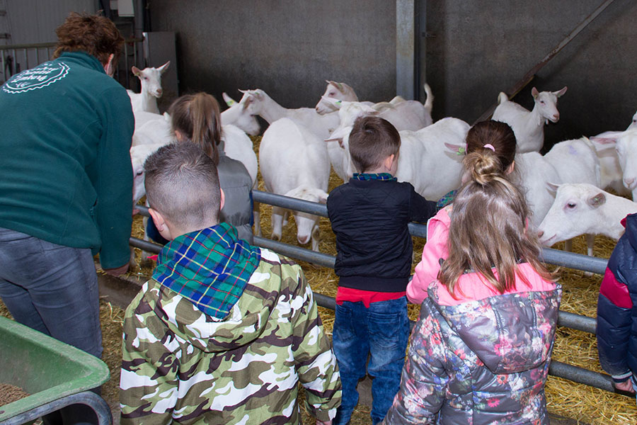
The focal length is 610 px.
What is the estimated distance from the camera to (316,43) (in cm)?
1042

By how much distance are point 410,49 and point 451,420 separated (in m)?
6.37

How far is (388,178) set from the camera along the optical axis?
2752 millimetres

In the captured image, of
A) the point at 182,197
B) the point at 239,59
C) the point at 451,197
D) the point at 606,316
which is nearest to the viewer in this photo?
the point at 182,197

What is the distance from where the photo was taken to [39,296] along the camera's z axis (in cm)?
246

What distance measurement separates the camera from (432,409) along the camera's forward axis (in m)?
1.94

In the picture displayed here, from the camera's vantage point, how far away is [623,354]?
2.26 m

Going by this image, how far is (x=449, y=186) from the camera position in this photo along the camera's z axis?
18.8 ft

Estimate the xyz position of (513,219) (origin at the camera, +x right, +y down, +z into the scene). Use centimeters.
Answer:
(62, 2, 193)

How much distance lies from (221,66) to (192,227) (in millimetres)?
10660

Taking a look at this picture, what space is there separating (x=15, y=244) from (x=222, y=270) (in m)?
1.13

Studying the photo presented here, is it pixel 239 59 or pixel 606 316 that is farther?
pixel 239 59

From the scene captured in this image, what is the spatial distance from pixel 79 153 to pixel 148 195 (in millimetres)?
791

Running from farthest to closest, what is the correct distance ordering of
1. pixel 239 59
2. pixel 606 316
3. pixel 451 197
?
pixel 239 59 → pixel 451 197 → pixel 606 316

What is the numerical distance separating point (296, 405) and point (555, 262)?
134 cm

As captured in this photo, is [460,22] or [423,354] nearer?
[423,354]

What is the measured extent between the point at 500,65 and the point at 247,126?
148 inches

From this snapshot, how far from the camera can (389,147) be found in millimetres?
2771

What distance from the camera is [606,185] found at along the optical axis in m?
6.03

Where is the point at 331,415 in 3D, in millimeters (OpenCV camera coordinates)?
(43, 671, 2004)

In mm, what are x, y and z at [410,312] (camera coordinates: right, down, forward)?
(645, 694, 4227)

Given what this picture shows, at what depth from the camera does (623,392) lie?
2.48 metres

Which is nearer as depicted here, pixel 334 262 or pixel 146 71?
pixel 334 262
